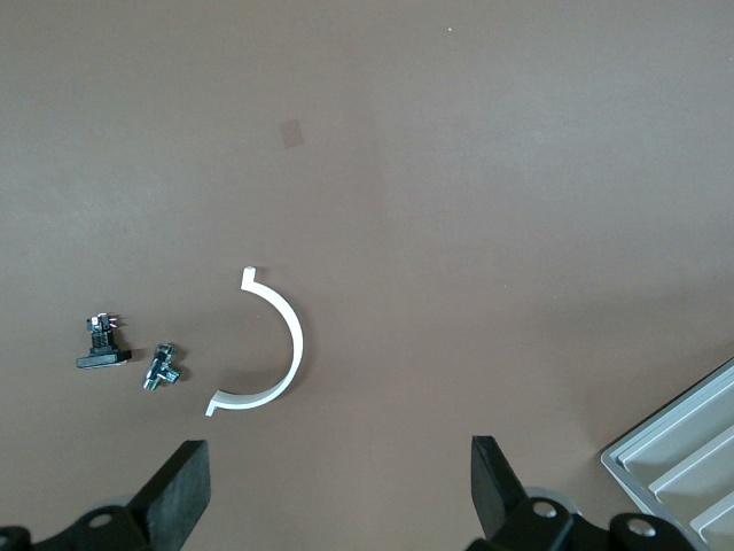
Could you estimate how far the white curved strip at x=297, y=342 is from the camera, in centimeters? 54.6 centimeters or so.
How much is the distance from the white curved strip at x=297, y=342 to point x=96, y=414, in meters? That's roughly 0.290 meters.
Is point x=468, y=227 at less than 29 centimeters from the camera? no
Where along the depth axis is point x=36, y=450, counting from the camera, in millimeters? The depth is 587 millimeters.
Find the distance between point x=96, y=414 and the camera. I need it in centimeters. Close to 57.9 centimeters.
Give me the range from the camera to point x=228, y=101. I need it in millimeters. 517 millimeters, roughly.
